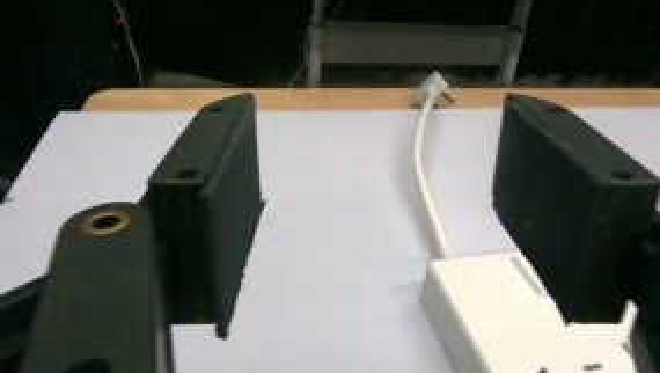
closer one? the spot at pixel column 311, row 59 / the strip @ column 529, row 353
The strip @ column 529, row 353.
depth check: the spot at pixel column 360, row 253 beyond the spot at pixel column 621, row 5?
No.
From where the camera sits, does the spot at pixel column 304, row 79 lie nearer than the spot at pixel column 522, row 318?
No.
